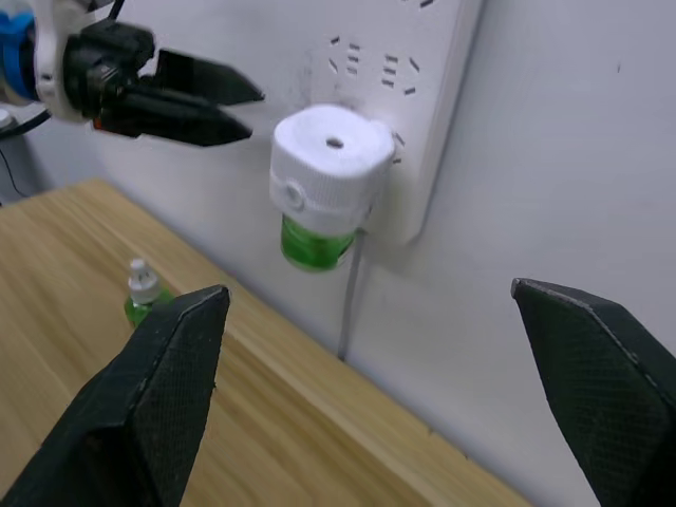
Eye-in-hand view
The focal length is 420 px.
Tell me the distance from the viewpoint to the spot at (x=195, y=332). Report lengths in m. Reply in plain English.
=> I'd estimate 0.081 m.
I need to know which of the spot at (x=174, y=390) and the spot at (x=484, y=476) is farther from the camera. Reply in plain English.
=> The spot at (x=484, y=476) is the more distant one.
what is distance of the spot at (x=308, y=433) to the camera
Report lengths in m. Reply in plain English.
=> 0.341 m or so.
